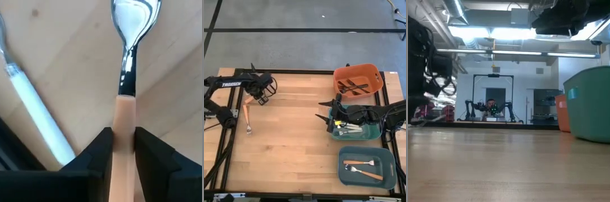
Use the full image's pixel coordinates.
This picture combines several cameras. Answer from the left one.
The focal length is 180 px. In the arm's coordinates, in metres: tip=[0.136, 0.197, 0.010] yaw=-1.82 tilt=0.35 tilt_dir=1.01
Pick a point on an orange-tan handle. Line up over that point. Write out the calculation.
Orange-tan handle: pixel (124, 121)
Spot straight below the gripper: (122, 134)
Offset right in the picture: about 0.002 m
Offset up in the picture: about 0.011 m
Picture right, in the arm's axes = (cos(yaw), sin(yaw)) = (cos(-1.82), sin(-1.82)) = (-0.247, -0.969)
Picture up, in the arm's axes = (-sin(yaw), cos(yaw)) = (0.969, -0.247)
Move = offset right * picture right + offset up * picture up = 0.002 * (-0.247, -0.969) + 0.011 * (0.969, -0.247) = (0.010, -0.005) m
Target = tip + move = (0.136, 0.197) + (0.010, -0.005) = (0.146, 0.192) m
Length of the move = sqrt(0.010^2 + (-0.005)^2) = 0.011 m
Lined up before moving (within 0.02 m)? 0.011 < 0.02, so yes
